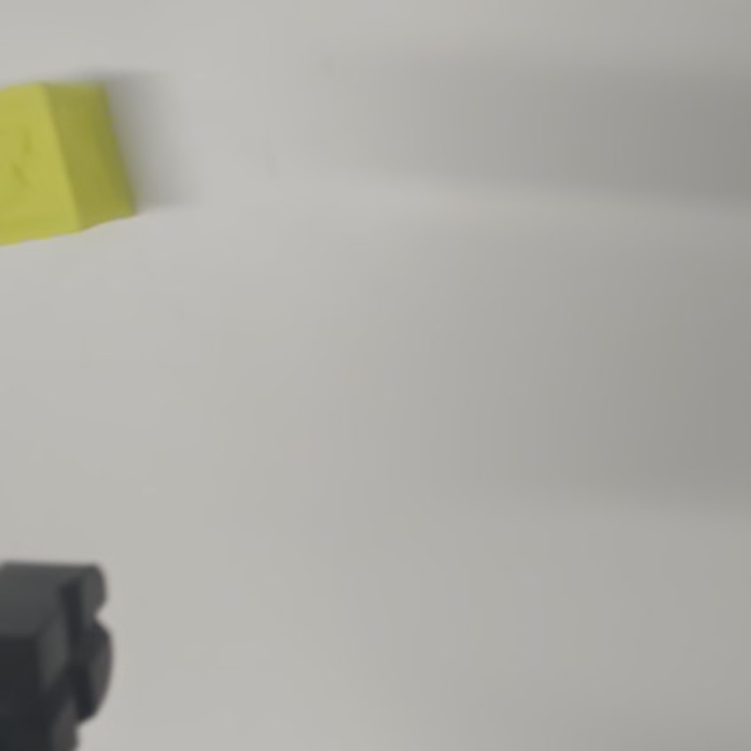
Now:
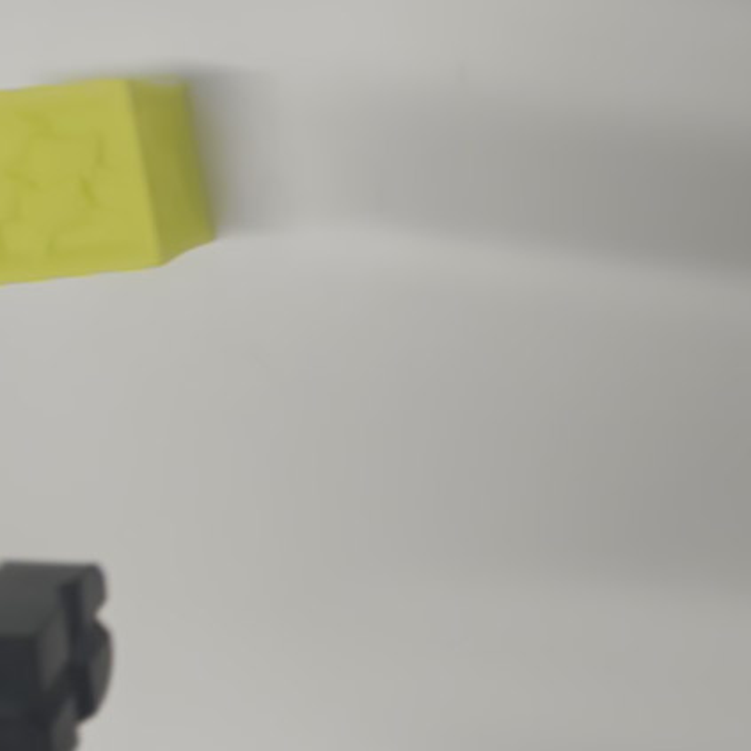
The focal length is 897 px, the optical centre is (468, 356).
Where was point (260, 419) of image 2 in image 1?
[187, 363]
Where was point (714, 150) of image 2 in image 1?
[540, 112]
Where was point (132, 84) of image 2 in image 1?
[48, 86]
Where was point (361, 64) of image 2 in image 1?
[244, 60]
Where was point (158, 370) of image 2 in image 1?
[100, 326]
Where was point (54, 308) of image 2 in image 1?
[10, 279]
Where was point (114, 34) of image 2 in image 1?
[41, 49]
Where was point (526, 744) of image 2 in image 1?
[436, 629]
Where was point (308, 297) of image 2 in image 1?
[218, 257]
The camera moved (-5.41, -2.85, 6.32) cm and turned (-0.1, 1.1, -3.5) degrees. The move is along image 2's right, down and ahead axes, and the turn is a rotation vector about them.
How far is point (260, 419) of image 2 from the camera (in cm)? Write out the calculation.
In image 1: (187, 363)
Lens distortion: small
With the camera's turn undone = (187, 363) rotated by (0.1, -1.1, 3.5) degrees = (168, 344)
Disparity in x = 168 - 260 = -92 px
Pixels from centre = 168 - 468 = -300 px
Depth = (focal length * move right - pixels from centre * move ahead) / disparity = (897 * (-5.41) - (-300) * 6.32) / (-92) = (-4852.77 - (-1896)) / (-92) = -2956.77 / (-92) = 32.1 cm
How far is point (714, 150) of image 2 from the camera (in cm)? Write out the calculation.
In image 1: (540, 112)
Lens distortion: small
With the camera's turn undone = (540, 112) rotated by (0.1, -1.1, 3.5) degrees = (538, 115)
Disparity in x = 538 - 714 = -176 px
Pixels from centre = 538 - 468 = 70 px
Depth = (focal length * move right - pixels from centre * move ahead) / disparity = (897 * (-5.41) - 70 * 6.32) / (-176) = (-4852.77 - 442.4) / (-176) = -5295.17 / (-176) = 30.1 cm
